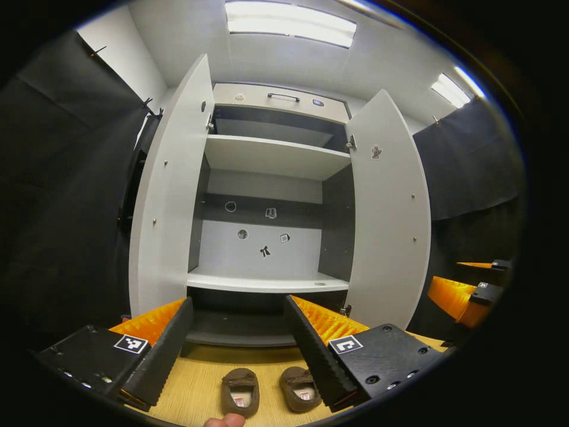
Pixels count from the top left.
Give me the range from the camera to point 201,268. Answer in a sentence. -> Its depth is about 62 centimeters.
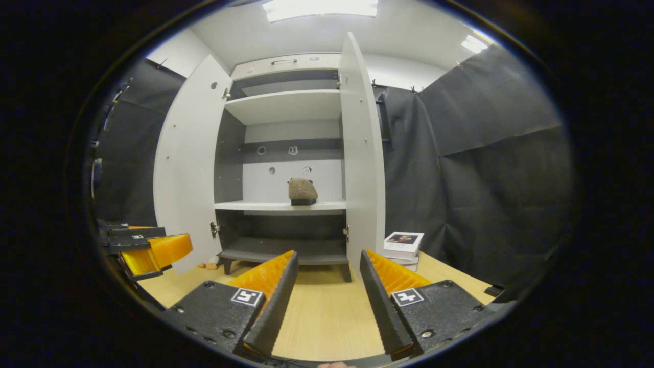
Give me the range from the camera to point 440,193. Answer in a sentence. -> Its depth is about 100 centimeters.
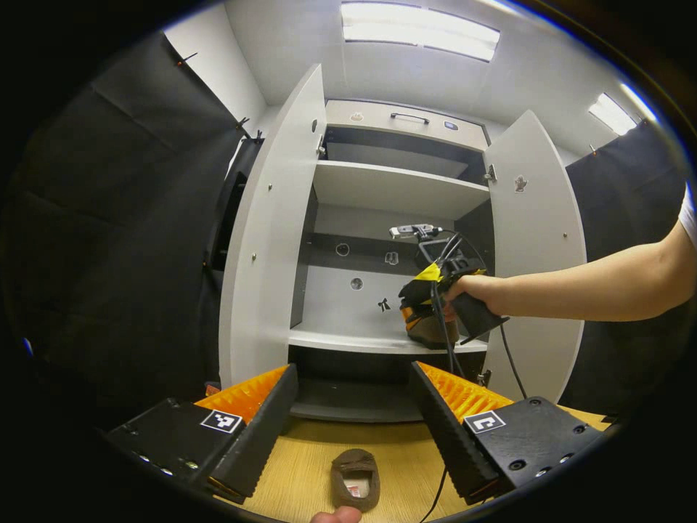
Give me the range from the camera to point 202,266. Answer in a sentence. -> Its depth is about 81 centimeters.
